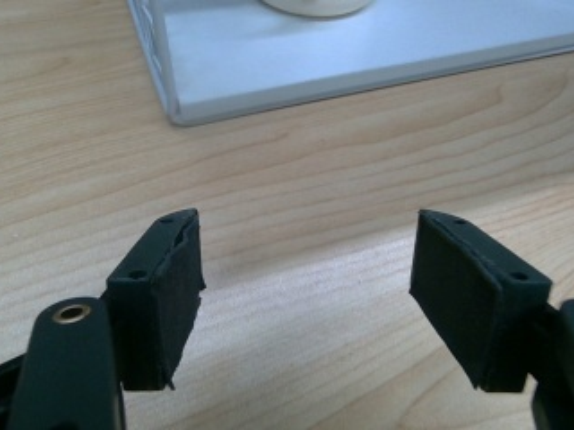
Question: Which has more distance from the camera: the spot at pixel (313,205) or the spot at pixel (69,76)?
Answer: The spot at pixel (69,76) is the farther one.

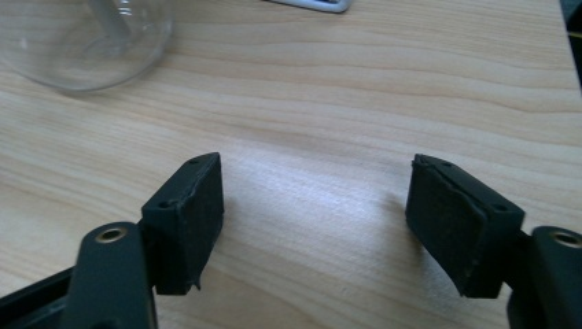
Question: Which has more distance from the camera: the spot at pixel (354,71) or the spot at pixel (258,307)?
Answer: The spot at pixel (354,71) is the farther one.

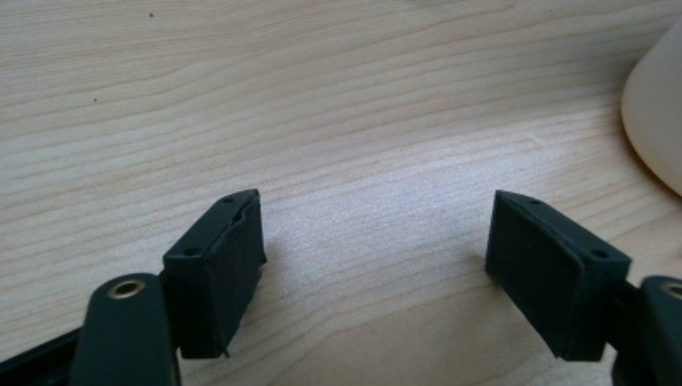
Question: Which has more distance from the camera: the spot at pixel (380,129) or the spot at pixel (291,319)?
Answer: The spot at pixel (380,129) is the farther one.

